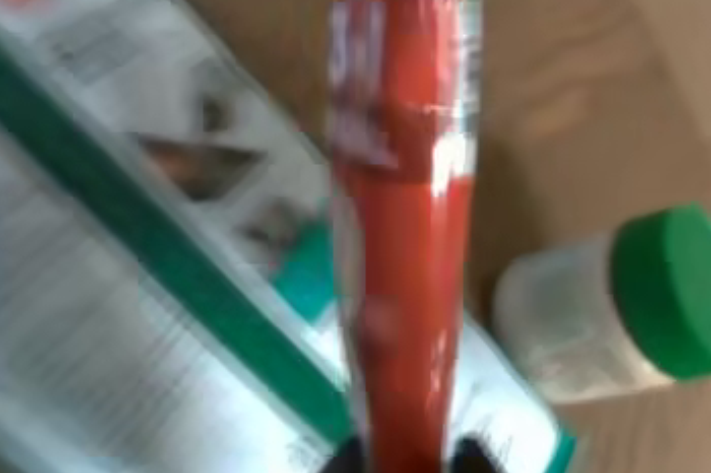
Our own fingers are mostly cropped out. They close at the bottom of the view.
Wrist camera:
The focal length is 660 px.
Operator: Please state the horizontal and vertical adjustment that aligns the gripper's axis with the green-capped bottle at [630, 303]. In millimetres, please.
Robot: right by 80 mm, down by 49 mm
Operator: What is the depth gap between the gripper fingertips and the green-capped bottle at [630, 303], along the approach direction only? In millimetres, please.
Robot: approx. 126 mm
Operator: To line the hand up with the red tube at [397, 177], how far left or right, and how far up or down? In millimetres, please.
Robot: right by 0 mm, up by 50 mm
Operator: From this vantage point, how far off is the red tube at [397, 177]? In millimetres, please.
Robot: approx. 63 mm
